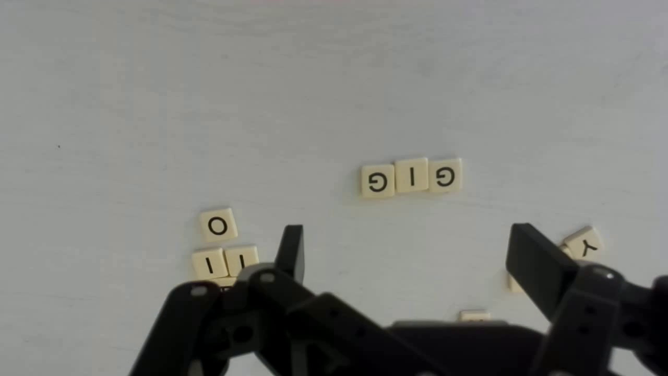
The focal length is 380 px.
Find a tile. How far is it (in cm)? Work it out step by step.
Position in the image: (216, 222)
Edges: (200, 228), (234, 222)
Span in pixels = sqrt((234 - 200)^2 + (228 - 222)^2) = 35 px
Actual span ≈ 2.0 cm
Depth = focal length * actual span / span in pixels = 380 * 2.0 / 35 = 21.7 cm
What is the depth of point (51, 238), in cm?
22.2
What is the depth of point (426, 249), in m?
0.235
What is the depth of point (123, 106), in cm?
19.7
